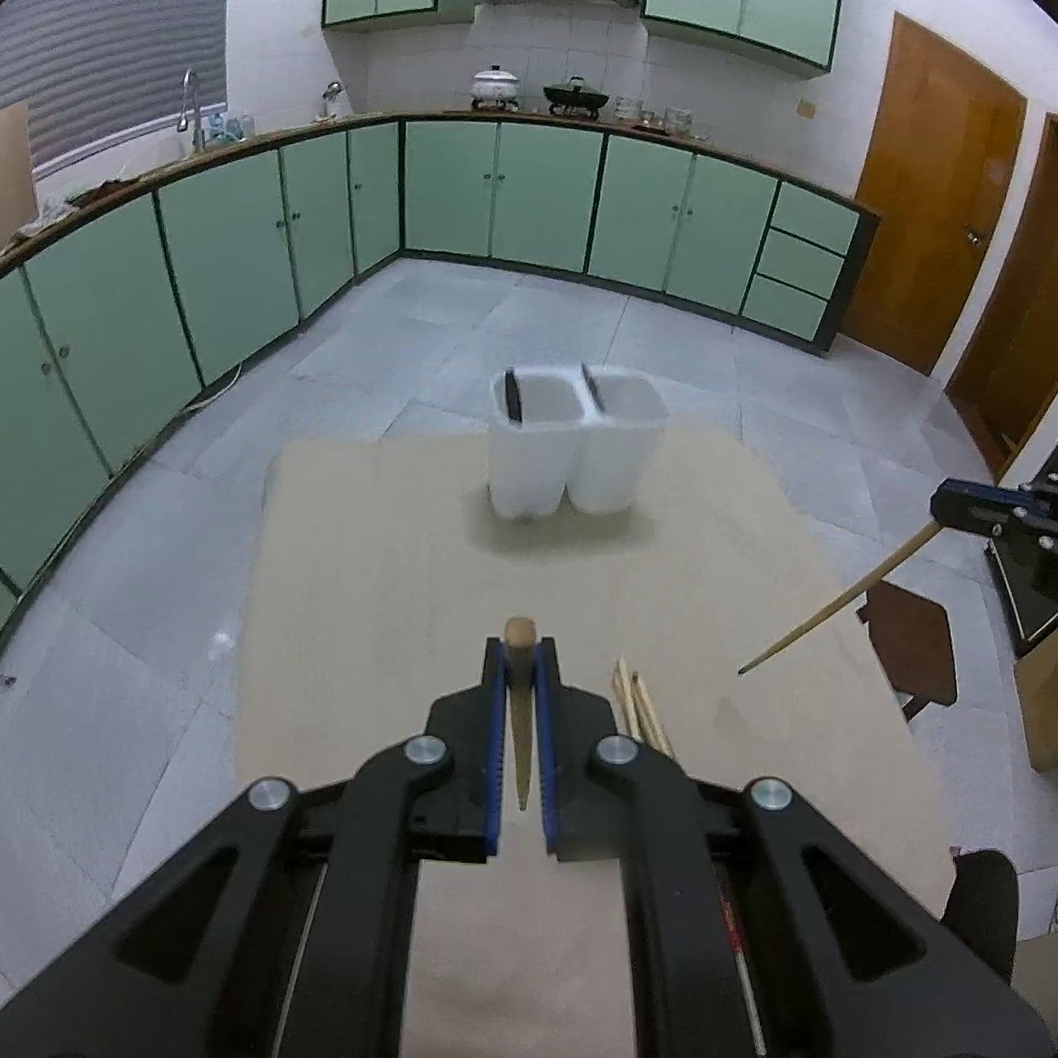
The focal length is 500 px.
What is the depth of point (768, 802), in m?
0.06
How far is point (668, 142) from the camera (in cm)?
148.8
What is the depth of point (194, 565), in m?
0.99
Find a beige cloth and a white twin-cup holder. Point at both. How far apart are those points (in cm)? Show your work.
Beige cloth: at (386, 570), depth ≈ 42.6 cm
White twin-cup holder: at (572, 446), depth ≈ 40.3 cm
Difference across the image ≈ 18.9 cm
Depth difference = 42.6 - 40.3 = 2.3 cm
Straight-line distance = √(difference across the image² + depth difference²) = √(18.9² + 2.3²) = 19.0 cm
